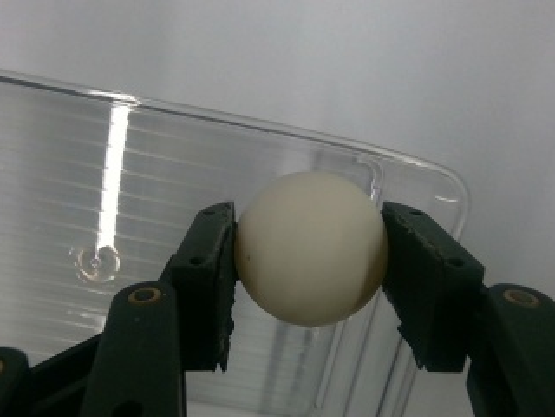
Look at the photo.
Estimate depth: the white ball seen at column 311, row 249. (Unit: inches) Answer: 3
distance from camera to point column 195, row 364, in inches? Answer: 3
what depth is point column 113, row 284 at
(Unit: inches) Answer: 8
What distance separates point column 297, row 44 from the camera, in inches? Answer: 7
